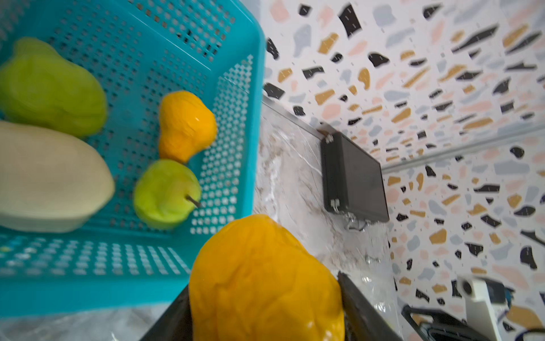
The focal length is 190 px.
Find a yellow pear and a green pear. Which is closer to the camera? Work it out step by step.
Yellow pear: at (265, 280), depth: about 7.5 cm
Green pear: at (165, 194), depth: about 18.8 cm
Depths: 7.5 < 18.8
Answer: yellow pear
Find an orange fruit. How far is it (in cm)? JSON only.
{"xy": [185, 127], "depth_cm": 23.1}
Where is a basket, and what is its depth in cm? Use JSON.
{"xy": [256, 88], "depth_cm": 26.1}
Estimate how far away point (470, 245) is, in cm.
63.8
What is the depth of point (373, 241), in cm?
66.1
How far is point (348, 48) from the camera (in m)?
0.36
